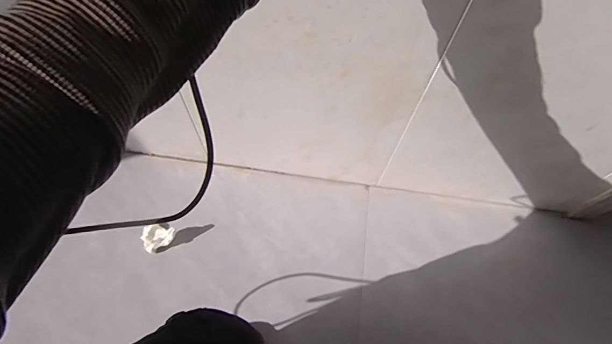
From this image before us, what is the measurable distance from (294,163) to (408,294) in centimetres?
36.7

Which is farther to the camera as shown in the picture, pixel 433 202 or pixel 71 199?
pixel 433 202

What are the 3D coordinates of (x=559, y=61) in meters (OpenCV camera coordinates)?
(0.320, -0.141, 0.505)

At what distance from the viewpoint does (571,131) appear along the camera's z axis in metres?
0.639

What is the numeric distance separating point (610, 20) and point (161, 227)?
2.662 ft

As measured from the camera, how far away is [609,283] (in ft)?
2.893

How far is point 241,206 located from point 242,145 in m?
0.144

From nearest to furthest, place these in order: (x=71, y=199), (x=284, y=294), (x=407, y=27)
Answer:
(x=71, y=199)
(x=407, y=27)
(x=284, y=294)

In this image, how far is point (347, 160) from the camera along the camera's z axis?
0.839 metres

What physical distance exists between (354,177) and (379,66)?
1.221 feet

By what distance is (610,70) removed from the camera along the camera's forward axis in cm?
50.8

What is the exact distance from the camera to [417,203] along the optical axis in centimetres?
91.4

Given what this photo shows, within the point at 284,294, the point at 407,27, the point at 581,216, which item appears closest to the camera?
the point at 407,27

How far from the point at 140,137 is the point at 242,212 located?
28.9 centimetres

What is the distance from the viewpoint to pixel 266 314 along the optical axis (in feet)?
2.635

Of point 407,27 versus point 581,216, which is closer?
point 407,27

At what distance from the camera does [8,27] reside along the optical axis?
190mm

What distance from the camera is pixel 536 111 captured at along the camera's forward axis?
59.9 centimetres

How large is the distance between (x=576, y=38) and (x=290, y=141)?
0.488m

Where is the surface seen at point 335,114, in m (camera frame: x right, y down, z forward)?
(0.051, -0.098, 0.684)

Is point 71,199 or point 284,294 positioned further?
point 284,294

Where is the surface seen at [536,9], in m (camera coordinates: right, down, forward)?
(0.257, -0.180, 0.444)

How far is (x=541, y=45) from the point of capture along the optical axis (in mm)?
490
